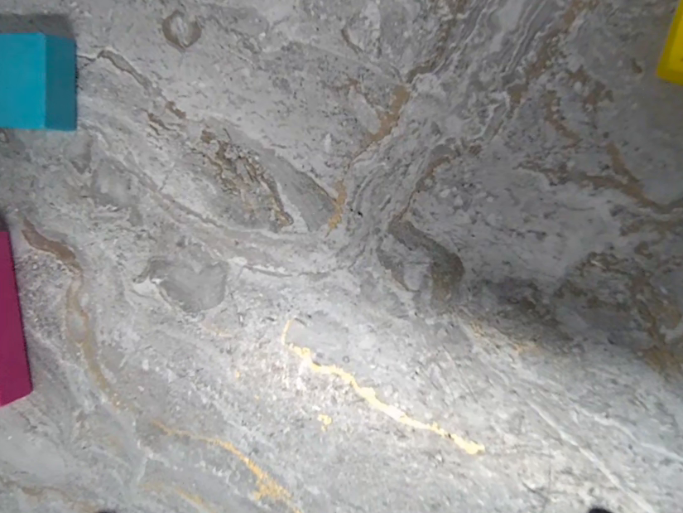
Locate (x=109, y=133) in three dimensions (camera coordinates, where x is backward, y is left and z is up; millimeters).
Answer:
(-195, 81, 41)

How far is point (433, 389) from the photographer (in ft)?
0.559

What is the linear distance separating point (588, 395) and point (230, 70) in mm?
142

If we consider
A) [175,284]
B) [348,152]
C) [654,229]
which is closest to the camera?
[654,229]

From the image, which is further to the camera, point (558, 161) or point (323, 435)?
point (323, 435)

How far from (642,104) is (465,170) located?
4.9 centimetres

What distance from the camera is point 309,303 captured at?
0.589 ft

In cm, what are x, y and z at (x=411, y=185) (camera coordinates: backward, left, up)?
(-16.5, -2.1, 2.0)

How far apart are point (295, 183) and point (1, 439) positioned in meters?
0.162

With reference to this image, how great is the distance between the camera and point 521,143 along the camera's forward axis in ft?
0.505

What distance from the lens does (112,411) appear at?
21.1 cm

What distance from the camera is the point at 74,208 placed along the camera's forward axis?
0.669ft

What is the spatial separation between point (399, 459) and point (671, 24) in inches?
5.43

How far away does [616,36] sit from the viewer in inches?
5.62

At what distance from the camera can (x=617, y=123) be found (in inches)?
5.74

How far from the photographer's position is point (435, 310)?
16.7 cm

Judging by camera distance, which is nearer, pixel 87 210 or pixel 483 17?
pixel 483 17

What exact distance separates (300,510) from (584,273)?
0.116 m

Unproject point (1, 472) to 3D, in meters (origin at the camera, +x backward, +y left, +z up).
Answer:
(-0.234, 0.138, -0.081)

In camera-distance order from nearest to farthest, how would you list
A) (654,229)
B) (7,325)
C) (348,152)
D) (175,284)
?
(654,229) < (348,152) < (175,284) < (7,325)

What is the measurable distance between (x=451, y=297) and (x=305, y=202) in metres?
0.053

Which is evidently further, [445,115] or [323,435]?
[323,435]

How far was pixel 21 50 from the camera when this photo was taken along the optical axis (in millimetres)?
186
